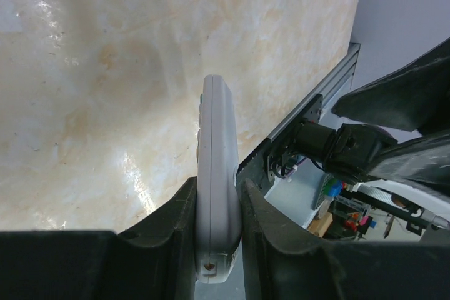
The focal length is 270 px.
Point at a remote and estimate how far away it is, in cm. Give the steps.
Position in the image: (218, 155)
Opposite edges: (197, 179), (235, 179)
Size in pixels = 235 − 197 = 38 px
True size ≈ 1.8 cm
Distance = focal length × true size ÷ size in pixels = 270 × 1.8 ÷ 38 = 12.8 cm
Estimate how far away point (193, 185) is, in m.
0.13
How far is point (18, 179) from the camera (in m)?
0.16
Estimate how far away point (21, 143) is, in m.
0.15
